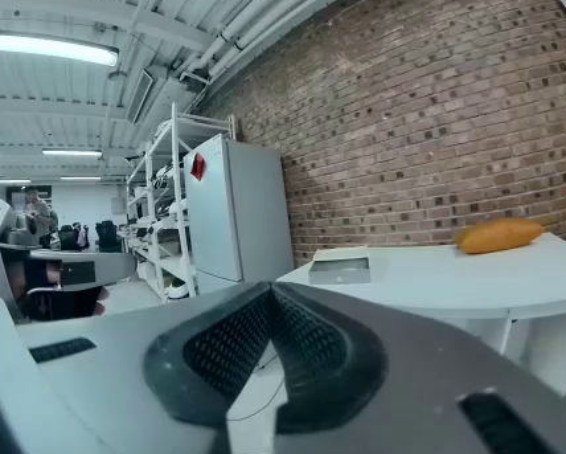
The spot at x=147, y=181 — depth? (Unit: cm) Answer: 194.9
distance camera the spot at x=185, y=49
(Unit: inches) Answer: 60.2
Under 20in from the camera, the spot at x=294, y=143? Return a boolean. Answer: false
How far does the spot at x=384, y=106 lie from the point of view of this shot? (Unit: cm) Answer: 97.1
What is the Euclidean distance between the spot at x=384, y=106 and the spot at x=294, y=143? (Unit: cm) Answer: 68.8
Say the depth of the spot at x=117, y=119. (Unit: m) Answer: 2.342
